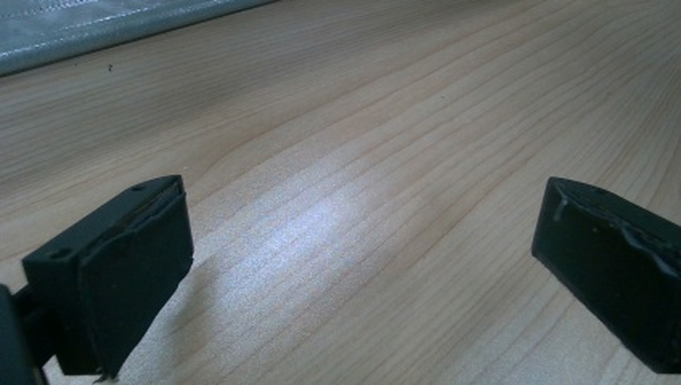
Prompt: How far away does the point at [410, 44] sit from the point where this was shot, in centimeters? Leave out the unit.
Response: 18.9

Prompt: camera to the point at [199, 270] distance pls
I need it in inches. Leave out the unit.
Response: 4.4

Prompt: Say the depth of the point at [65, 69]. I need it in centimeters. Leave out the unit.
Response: 14.1

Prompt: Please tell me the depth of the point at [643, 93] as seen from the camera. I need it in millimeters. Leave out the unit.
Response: 204

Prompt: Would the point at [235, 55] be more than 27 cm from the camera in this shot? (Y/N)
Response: N

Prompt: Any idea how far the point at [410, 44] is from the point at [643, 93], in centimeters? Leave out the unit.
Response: 14.4

